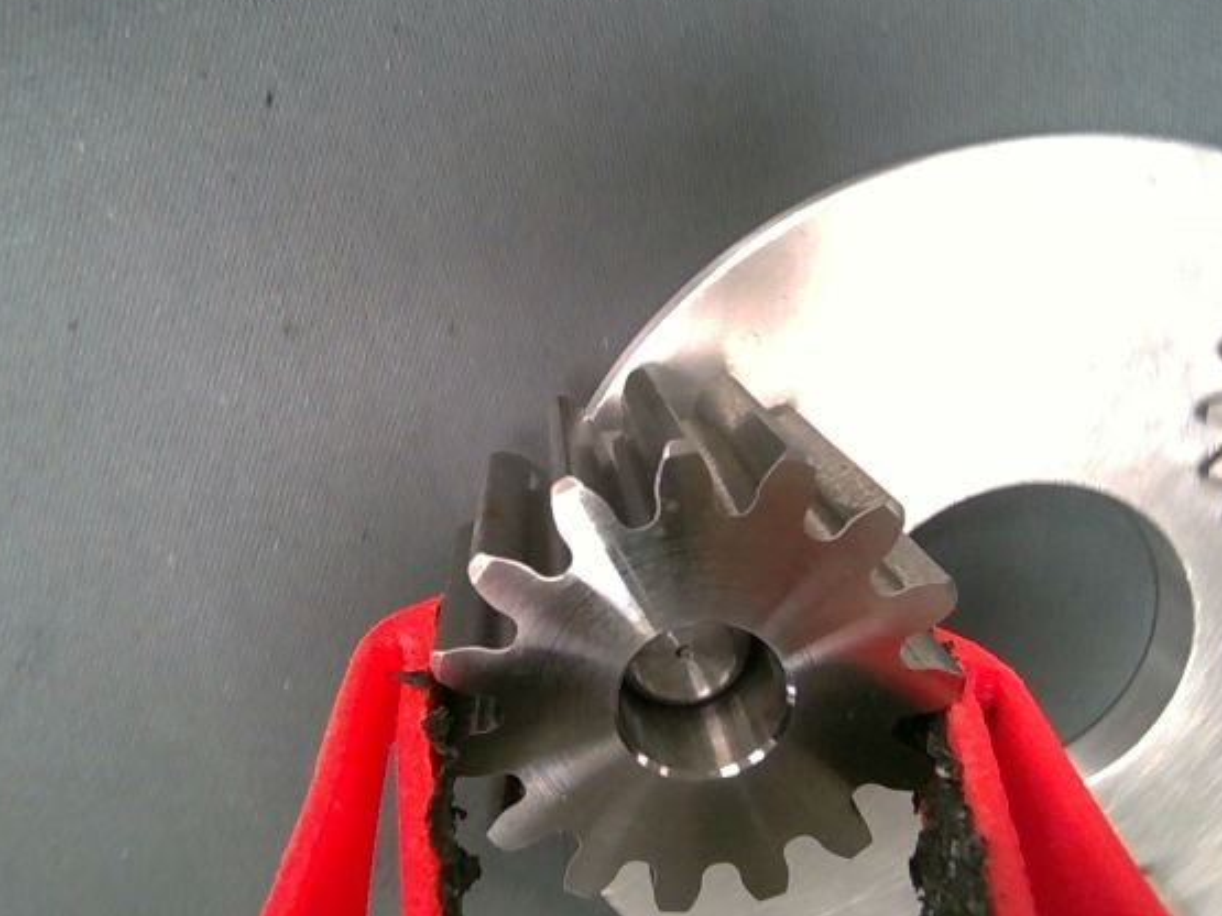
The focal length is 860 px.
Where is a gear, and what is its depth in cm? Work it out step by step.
Position in the image: (718, 595)
Edges: (468, 575), (906, 716)
Apparent span = √((906 − 468)² + (716 − 575)²) = 460 px
Physical span ≈ 4.2 cm
Depth = focal length × physical span / apparent span = 860 × 4.2 / 460 = 7.9 cm
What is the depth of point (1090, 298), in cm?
10.6
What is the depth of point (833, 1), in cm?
10.6
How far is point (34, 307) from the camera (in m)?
0.110
